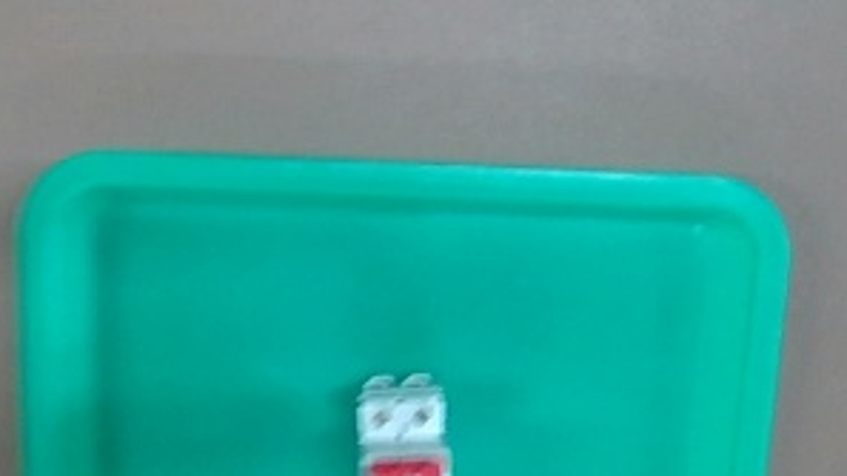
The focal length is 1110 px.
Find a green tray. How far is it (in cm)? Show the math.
Position in the image: (215, 303)
Opposite edges: (25, 431), (766, 460)
Size in pixels = √((766 − 25)² + (460 − 431)²) = 742 px
Actual size ≈ 33.5 cm
Depth = focal length × actual size / size in pixels = 1110 × 33.5 / 742 = 50.1 cm
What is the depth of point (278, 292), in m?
0.50
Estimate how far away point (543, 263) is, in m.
0.50
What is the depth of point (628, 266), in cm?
50.2
